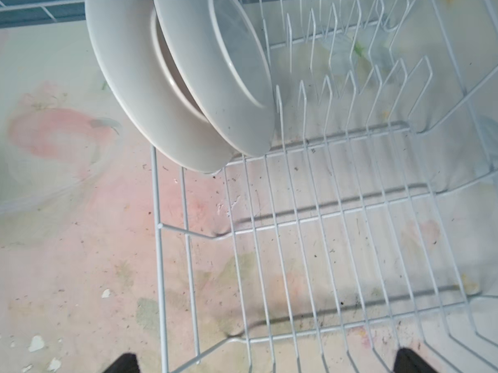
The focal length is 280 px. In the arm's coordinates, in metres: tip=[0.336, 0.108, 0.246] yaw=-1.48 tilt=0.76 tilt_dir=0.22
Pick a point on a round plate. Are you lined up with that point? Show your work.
Round plate: at (210, 33)
Spot straight below the gripper: (285, 313)
Error right in the image ≈ -0.051 m
Error up in the image ≈ 0.211 m
Image right, in the arm's axes = (cos(yaw), sin(yaw)) = (cos(-1.48), sin(-1.48)) = (0.091, -0.996)
Image up, in the arm's axes = (-sin(yaw), cos(yaw)) = (0.996, 0.091)
Move = error right × image right + error up × image up = -0.051 × (0.091, -0.996) + 0.211 × (0.996, 0.091) = (0.206, 0.070) m
New position = tip + move = (0.336, 0.108) + (0.206, 0.070) = (0.542, 0.178) m
Distance to move = √(0.206² + 0.070²) = 0.218 m
Lined up (within 0.02 m)? 0.218 ≥ 0.02, so no
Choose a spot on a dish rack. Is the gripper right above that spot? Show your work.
Dish rack: at (355, 273)
Spot straight below the gripper: (285, 313)
Error right in the image ≈ 0.081 m
Error up in the image ≈ 0.042 m
Image right, in the arm's axes = (cos(yaw), sin(yaw)) = (cos(-1.48), sin(-1.48)) = (0.091, -0.996)
Image up, in the arm's axes = (-sin(yaw), cos(yaw)) = (0.996, 0.091)
Move = error right × image right + error up × image up = 0.081 × (0.091, -0.996) + 0.042 × (0.996, 0.091) = (0.049, -0.077) m
New position = tip + move = (0.336, 0.108) + (0.049, -0.077) = (0.385, 0.031) m
Distance to move = √(0.049² + (-0.077)²) = 0.091 m
Lined up (within 0.02 m)? 0.091 ≥ 0.02, so no
